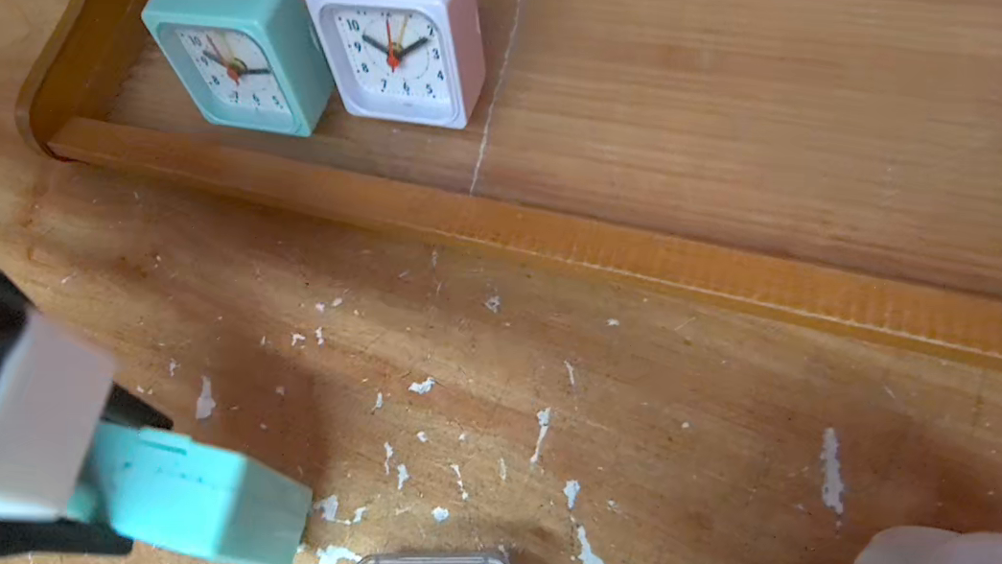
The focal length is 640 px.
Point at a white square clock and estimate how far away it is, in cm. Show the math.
Pixel: (392, 1)
Opposite edges: (316, 34), (479, 34)
Size in the image = 479 - 316 = 163 px
Real size ≈ 6.6 cm
Distance from the camera = focal length · real size / size in the image = 640 · 6.6 / 163 = 25.9 cm
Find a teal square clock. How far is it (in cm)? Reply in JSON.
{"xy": [226, 17], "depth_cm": 25.6}
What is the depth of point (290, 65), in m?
0.274
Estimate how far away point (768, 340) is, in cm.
25.0
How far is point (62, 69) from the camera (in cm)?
33.7
